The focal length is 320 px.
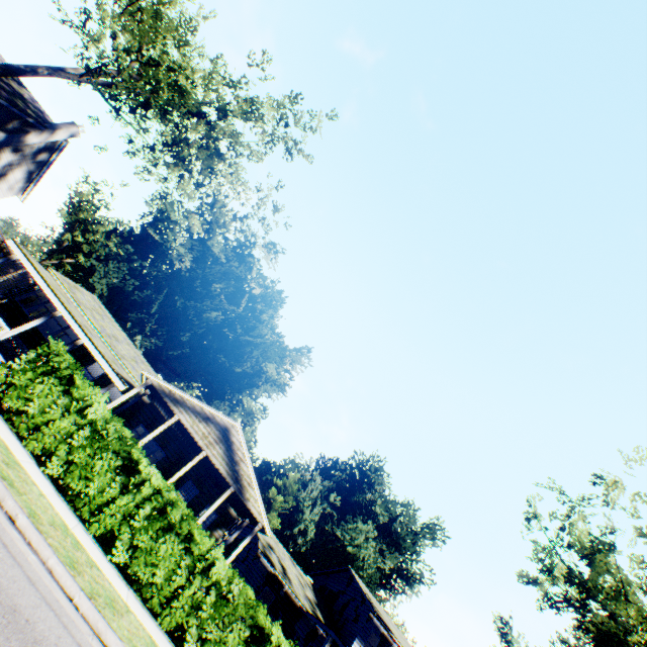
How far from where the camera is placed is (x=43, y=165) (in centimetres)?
2738

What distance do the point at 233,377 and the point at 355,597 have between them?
106 ft

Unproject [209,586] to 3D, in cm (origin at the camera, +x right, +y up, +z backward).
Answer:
(-280, -648, -796)

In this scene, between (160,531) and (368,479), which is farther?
(368,479)

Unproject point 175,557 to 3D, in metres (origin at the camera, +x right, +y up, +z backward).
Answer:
(-3.54, -5.60, -7.74)

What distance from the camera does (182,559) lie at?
7.90 metres

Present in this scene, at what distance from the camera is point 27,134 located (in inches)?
948

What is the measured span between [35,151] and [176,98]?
1873 centimetres

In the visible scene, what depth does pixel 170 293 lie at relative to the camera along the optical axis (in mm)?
50438

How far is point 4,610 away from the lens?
301 centimetres

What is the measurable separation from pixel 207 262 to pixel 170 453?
120ft

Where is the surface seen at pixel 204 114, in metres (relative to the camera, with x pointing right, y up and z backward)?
(-7.26, 12.77, -19.78)

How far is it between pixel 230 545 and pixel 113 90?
3375 cm

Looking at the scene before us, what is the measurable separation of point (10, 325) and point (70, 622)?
869 inches

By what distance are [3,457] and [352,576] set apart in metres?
33.8

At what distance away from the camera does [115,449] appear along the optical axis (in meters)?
8.10

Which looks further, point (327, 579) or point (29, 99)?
point (327, 579)

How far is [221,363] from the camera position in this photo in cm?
5225

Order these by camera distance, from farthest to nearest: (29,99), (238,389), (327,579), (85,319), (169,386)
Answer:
(238,389)
(327,579)
(29,99)
(85,319)
(169,386)

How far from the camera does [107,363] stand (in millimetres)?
17391

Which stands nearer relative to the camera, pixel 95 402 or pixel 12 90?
pixel 95 402

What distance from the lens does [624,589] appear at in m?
19.4

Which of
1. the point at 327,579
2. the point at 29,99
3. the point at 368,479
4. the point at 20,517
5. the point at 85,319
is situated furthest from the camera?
the point at 368,479
